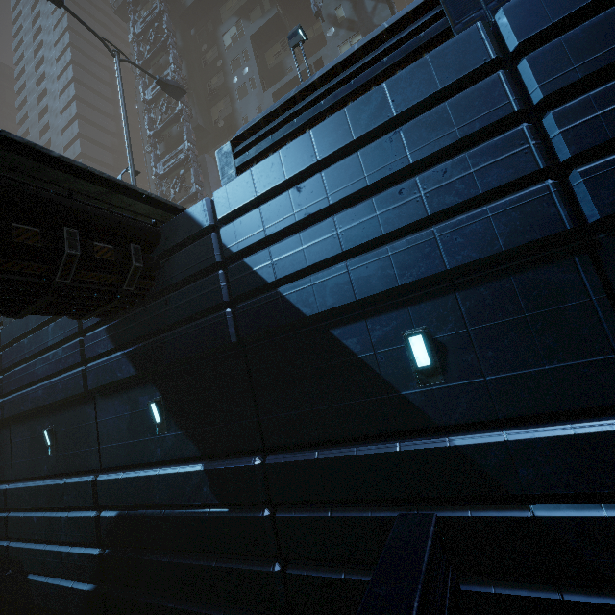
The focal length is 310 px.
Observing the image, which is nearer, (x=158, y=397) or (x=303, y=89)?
(x=303, y=89)

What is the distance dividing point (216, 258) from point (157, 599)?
26.6 feet

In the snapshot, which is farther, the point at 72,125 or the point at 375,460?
the point at 72,125

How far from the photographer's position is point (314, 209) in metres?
5.86

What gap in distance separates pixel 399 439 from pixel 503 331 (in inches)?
93.1

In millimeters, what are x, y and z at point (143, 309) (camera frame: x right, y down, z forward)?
(-4333, 64, 8133)

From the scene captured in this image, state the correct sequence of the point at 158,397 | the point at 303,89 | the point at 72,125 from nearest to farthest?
the point at 303,89 → the point at 158,397 → the point at 72,125

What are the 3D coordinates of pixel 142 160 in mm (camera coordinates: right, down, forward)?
(-25440, -22622, 47469)

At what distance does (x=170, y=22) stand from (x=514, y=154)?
37.4 m

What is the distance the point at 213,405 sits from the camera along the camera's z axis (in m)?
7.02

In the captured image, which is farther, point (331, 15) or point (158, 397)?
point (331, 15)

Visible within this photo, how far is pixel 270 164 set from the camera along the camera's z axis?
644 cm

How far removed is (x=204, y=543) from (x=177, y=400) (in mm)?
3115

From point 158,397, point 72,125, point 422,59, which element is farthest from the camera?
point 72,125

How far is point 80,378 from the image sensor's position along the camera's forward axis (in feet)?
30.8

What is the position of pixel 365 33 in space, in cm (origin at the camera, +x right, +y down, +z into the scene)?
(403, -1903, 2133)

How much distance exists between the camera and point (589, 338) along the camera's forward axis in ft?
13.2

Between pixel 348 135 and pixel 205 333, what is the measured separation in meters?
5.05

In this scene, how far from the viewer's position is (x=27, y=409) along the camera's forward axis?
10.9m

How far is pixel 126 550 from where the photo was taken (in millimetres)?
7996

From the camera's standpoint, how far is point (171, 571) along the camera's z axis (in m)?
7.01

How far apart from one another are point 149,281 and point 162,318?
1.02 metres

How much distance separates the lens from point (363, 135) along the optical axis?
5500 mm
